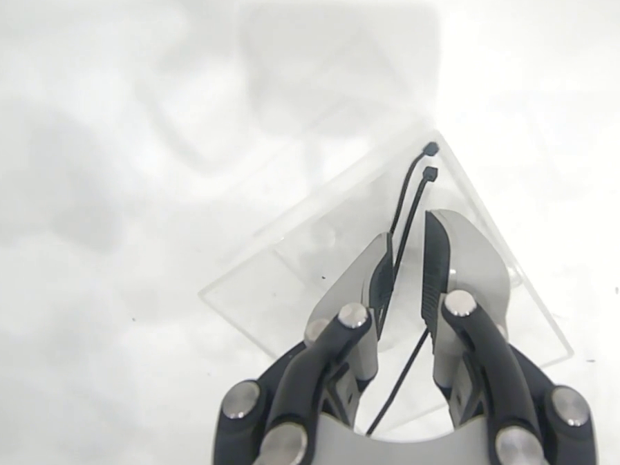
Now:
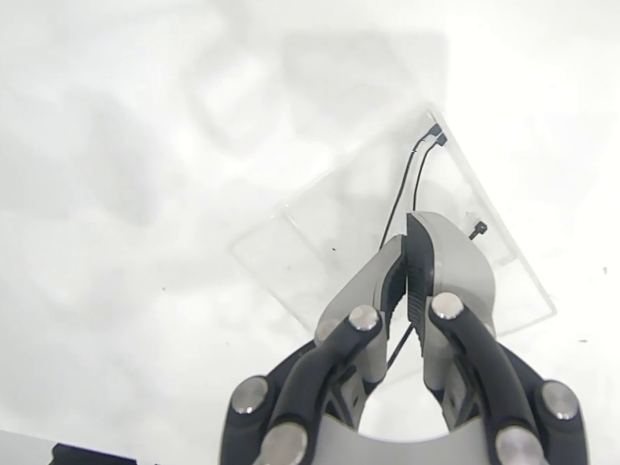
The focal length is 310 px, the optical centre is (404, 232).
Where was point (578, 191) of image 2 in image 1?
[588, 210]
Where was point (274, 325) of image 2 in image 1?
[260, 353]
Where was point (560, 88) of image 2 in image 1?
[572, 102]
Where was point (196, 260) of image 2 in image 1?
[169, 289]
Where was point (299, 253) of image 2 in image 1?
[285, 279]
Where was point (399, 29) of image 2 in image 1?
[394, 34]
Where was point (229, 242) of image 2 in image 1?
[205, 268]
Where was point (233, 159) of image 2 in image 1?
[206, 179]
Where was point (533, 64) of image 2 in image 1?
[543, 75]
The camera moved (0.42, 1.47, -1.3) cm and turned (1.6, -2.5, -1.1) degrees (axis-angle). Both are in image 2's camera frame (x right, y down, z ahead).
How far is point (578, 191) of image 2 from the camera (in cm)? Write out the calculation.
In image 1: (588, 210)
Lens distortion: small
Corrected for the turn = (588, 210) rotated by (-1.6, 2.5, 1.1) degrees = (607, 222)
Shift in y = 222 − 191 = 31 px
Pixels from centre = 222 − 232 = -10 px
Depth = (focal length × move down − pixels from centre × move ahead) ÷ shift = (310 × 1.47 − (-10) × (-1.3)) ÷ 31 = (455.7 − 13) ÷ 31 = 442.7 ÷ 31 = 14.3 cm
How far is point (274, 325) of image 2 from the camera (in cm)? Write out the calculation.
In image 1: (260, 353)
Lens distortion: small
Corrected for the turn = (260, 353) rotated by (-1.6, 2.5, 1.1) degrees = (272, 358)
Shift in y = 358 − 325 = 33 px
Pixels from centre = 358 − 232 = 126 px
Depth = (focal length × move down − pixels from centre × move ahead) ÷ shift = (310 × 1.47 − 126 × (-1.3)) ÷ 33 = (455.7 − (-163.8)) ÷ 33 = 619.5 ÷ 33 = 18.8 cm
